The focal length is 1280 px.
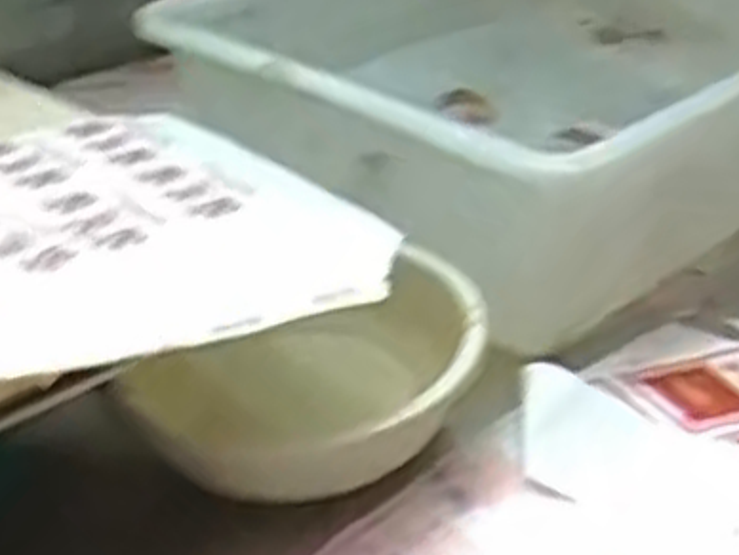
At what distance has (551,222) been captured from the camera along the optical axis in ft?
2.218

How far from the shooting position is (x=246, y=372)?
74.7 cm

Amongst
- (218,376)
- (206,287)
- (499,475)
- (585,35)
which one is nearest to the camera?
(206,287)

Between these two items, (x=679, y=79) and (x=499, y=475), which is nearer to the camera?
(x=499, y=475)

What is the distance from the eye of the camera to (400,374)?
72.5 centimetres

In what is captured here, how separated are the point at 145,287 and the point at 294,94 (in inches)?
8.65

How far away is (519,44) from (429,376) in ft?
1.135

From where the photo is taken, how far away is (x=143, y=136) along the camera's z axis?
2.367ft

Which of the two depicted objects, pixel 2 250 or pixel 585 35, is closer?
pixel 2 250

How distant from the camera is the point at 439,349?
2.349 feet

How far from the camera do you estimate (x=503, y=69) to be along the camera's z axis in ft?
3.216

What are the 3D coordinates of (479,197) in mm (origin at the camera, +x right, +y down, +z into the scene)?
(59, -43, 689)

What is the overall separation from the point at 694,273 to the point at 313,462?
0.351 meters

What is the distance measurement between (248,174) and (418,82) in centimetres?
34.2

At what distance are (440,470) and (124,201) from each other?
20.7 cm

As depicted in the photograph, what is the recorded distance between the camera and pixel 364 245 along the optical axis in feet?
1.994

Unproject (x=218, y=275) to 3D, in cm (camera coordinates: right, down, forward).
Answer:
(-6.7, -0.1, 58.2)

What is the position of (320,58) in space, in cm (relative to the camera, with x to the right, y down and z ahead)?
(-3.7, -16.8, 98.7)

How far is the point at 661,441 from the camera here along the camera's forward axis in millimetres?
667

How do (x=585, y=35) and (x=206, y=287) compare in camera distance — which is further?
(x=585, y=35)

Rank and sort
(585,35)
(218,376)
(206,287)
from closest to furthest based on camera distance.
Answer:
(206,287), (218,376), (585,35)

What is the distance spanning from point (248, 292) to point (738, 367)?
327mm

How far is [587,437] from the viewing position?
65.1 centimetres
